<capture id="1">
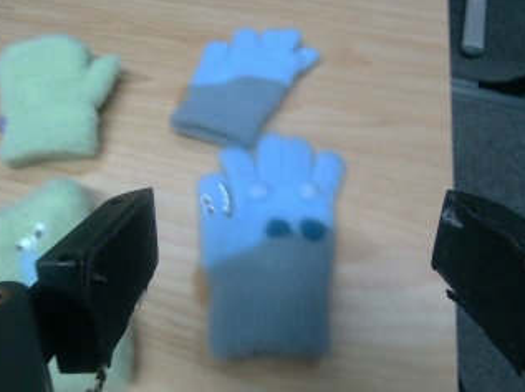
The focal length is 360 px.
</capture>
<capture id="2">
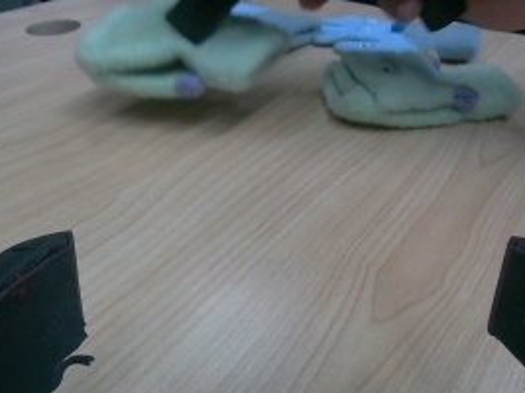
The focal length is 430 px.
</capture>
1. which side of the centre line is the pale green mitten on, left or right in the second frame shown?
right
